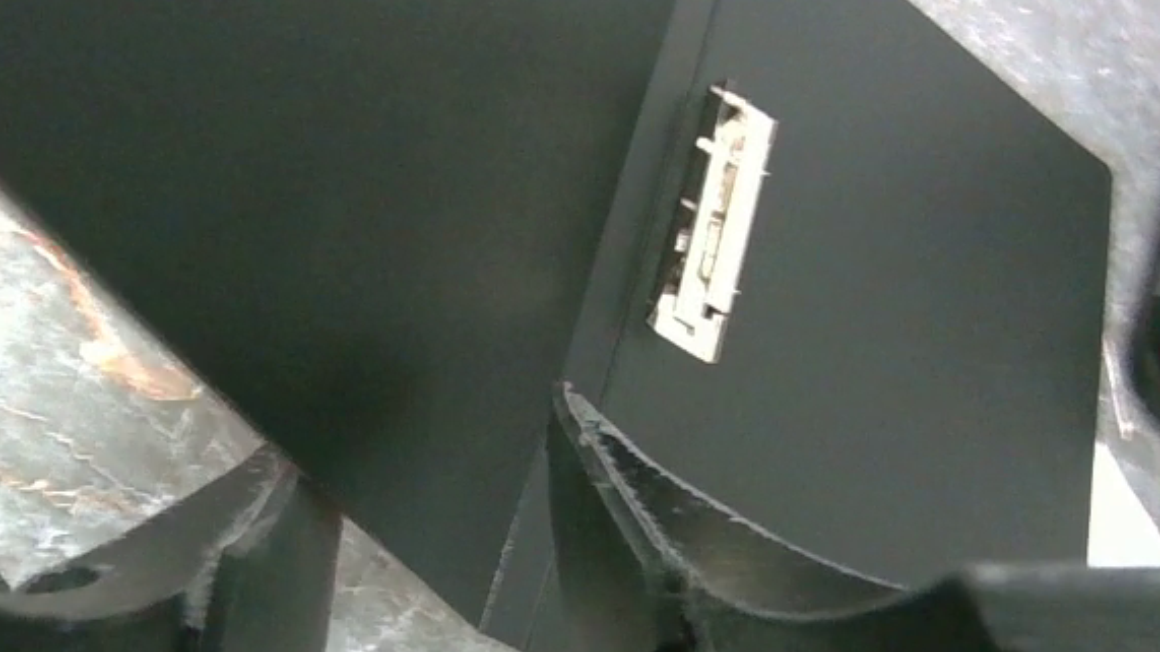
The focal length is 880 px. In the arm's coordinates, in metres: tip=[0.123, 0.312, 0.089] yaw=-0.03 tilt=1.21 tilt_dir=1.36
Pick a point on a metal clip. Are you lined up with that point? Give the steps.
Metal clip: pixel (730, 153)
Spot straight below the gripper: (311, 460)
Offset right in the image ~ 0.144 m
Offset up in the image ~ 0.112 m
Image right, in the arm's axes = (cos(yaw), sin(yaw)) = (cos(-0.03), sin(-0.03)) = (1.000, -0.030)
Image up, in the arm's axes = (-sin(yaw), cos(yaw)) = (0.030, 1.000)
Move = offset right * image right + offset up * image up = 0.144 * (1.000, -0.030) + 0.112 * (0.030, 1.000) = (0.147, 0.108) m
New position = tip + move = (0.123, 0.312) + (0.147, 0.108) = (0.270, 0.420) m
Length of the move = sqrt(0.147**2 + 0.108**2) = 0.182 m
Lined up (within 0.02 m)? 0.182 >= 0.02, so no
